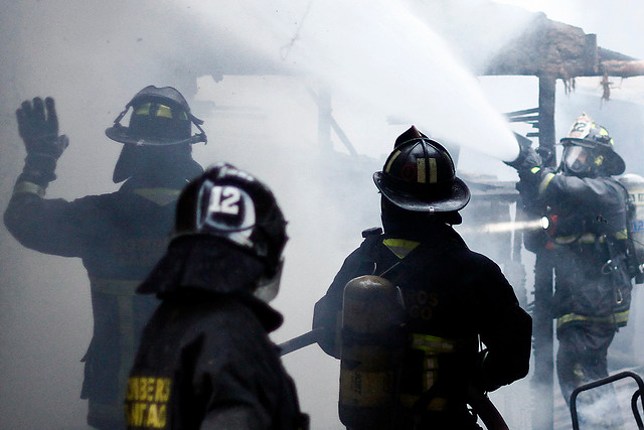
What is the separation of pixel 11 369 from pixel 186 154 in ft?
8.88

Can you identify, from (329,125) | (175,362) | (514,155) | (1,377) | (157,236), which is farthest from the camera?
(329,125)

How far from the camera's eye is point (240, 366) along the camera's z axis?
2117mm

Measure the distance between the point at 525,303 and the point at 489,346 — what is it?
925 cm

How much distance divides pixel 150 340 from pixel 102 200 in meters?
4.39

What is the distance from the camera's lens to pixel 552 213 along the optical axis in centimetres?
1059

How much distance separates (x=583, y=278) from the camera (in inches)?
408

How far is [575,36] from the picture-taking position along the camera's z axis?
38.2ft

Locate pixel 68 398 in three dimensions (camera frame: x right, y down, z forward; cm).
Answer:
(-224, 162, 964)

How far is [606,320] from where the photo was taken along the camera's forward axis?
402 inches

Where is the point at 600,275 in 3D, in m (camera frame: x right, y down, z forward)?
(2.63, 0.57, 10.27)

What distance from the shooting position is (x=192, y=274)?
222 cm

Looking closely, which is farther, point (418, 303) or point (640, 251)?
point (640, 251)

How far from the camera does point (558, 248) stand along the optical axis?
10.7m

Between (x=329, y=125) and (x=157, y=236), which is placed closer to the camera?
(x=157, y=236)

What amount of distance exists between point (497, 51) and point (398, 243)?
715 cm

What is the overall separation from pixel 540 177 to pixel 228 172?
26.7 feet

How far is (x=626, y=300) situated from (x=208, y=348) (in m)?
8.86

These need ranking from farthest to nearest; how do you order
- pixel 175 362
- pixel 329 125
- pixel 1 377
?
pixel 329 125 > pixel 1 377 > pixel 175 362

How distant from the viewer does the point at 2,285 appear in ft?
28.8

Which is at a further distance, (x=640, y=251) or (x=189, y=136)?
(x=640, y=251)

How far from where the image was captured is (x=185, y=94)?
11.3 metres

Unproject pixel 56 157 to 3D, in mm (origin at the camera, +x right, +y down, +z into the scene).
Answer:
(-1549, -335, 6352)
